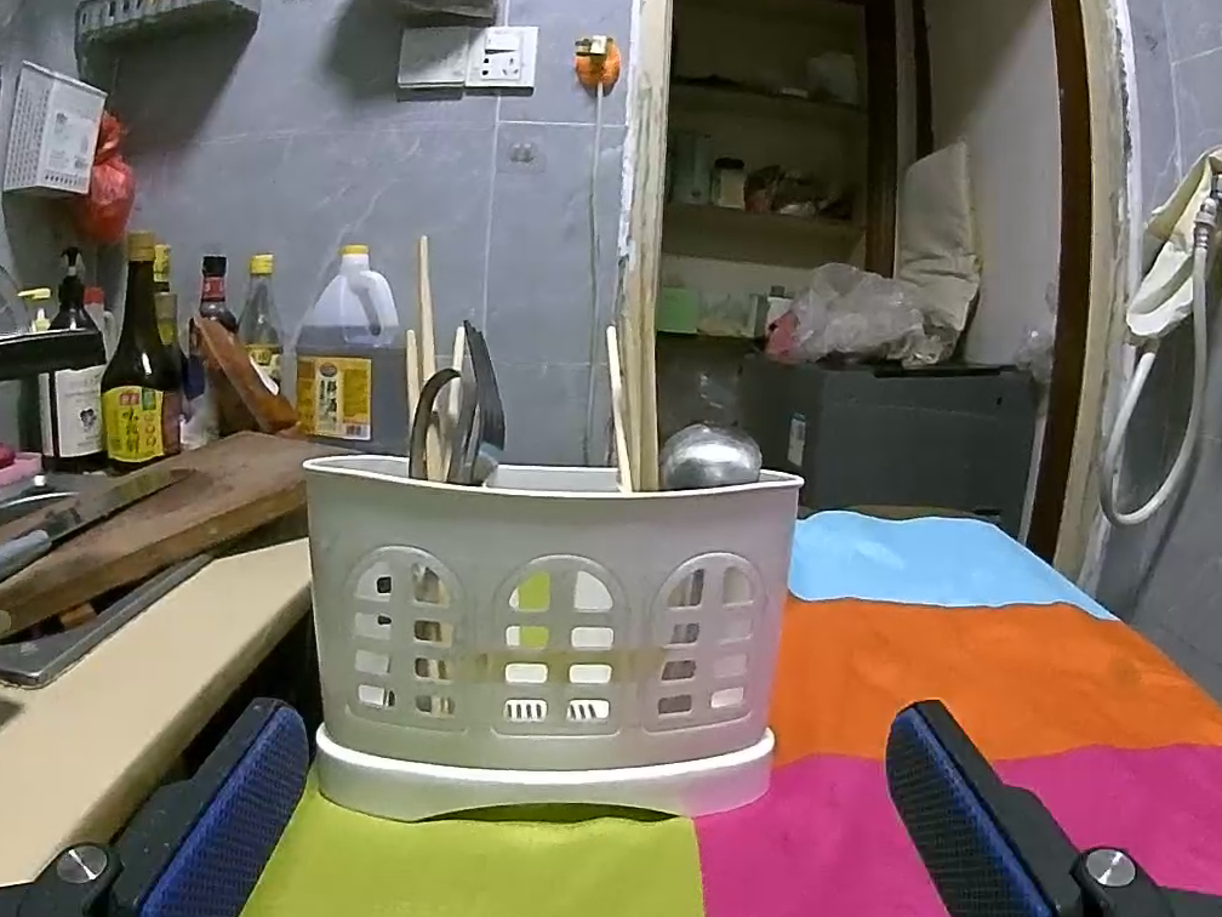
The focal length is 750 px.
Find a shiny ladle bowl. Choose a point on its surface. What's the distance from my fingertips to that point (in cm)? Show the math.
Where the fingertips would meet: at (588, 694), depth ≈ 13.1 cm
Shiny ladle bowl: at (709, 459), depth ≈ 30.9 cm
Forward = object depth - fingertip depth = 30.9 - 13.1 = 17.8 cm
Right of the fingertips ≈ 5.0 cm
Down from the fingertips ≈ -5.2 cm
Distance = sqrt(forward^2 + right^2 + down^2) = sqrt(17.8^2 + 5.0^2 + (-5.2)^2) = 19.2 cm
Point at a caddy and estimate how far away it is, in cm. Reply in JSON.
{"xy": [549, 628], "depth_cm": 24.7}
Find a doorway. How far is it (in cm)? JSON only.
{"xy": [852, 141], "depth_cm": 200.2}
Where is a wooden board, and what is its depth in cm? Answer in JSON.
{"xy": [149, 507], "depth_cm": 52.6}
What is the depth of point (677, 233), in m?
2.108
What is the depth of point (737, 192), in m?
2.056
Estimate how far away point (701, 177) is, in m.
2.045
